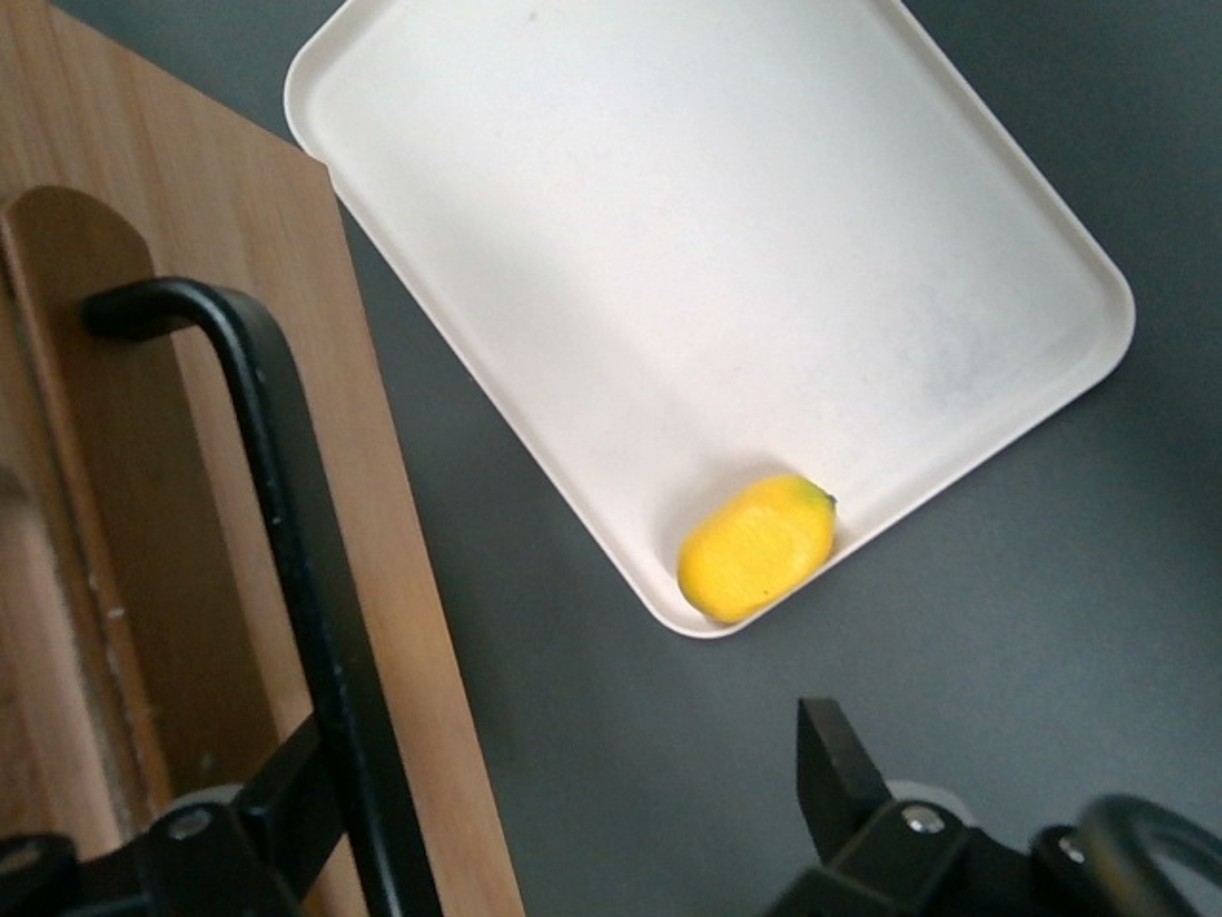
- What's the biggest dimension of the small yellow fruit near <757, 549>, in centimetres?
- 8.1 centimetres
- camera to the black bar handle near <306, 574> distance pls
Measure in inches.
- 4.6 inches
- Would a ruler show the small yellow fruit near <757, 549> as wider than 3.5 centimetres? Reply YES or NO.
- YES
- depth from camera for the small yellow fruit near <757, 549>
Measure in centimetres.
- 32.8 centimetres
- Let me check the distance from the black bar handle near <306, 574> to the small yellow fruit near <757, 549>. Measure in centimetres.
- 23.9 centimetres
